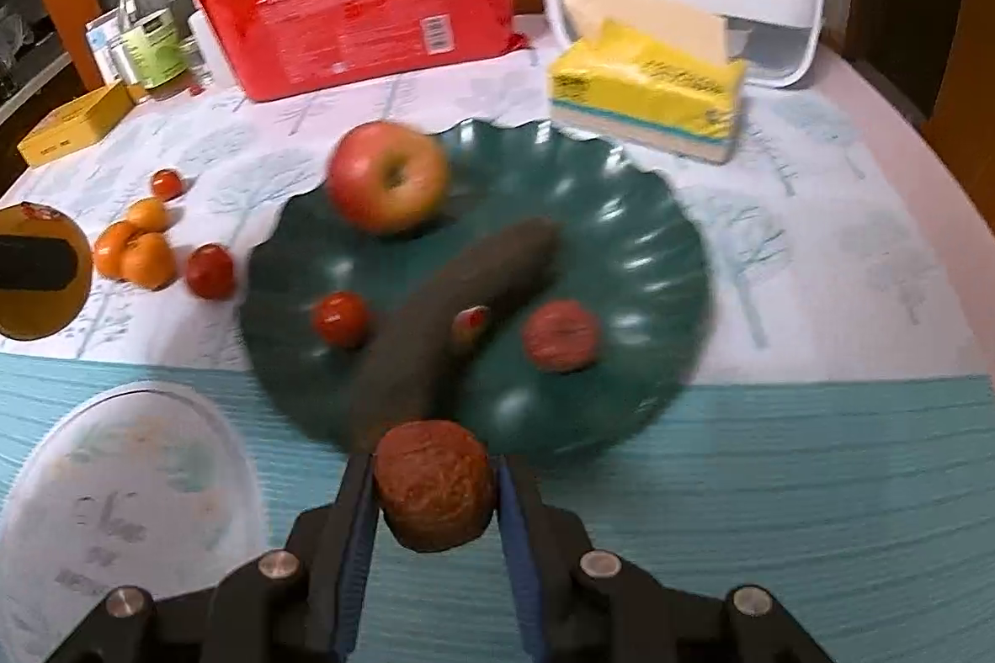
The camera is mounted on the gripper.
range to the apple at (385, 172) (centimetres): 26.4
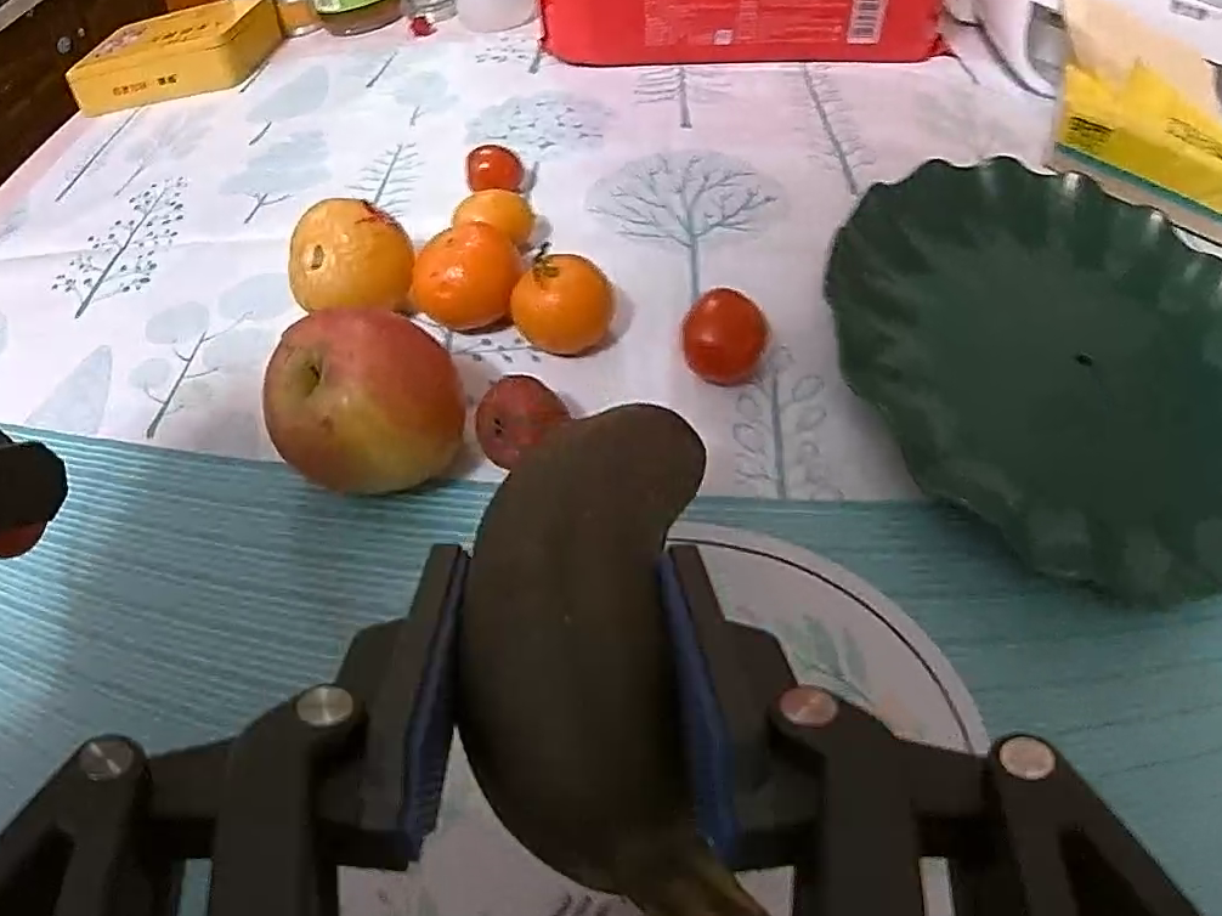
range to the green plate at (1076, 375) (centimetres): 25.5
